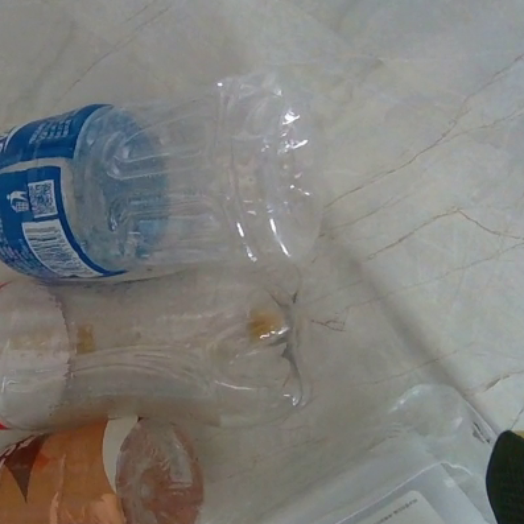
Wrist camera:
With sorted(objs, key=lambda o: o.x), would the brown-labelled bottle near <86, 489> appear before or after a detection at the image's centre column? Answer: before
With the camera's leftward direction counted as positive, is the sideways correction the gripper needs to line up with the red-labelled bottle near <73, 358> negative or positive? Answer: positive
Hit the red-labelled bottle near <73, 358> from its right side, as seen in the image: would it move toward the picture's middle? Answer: no
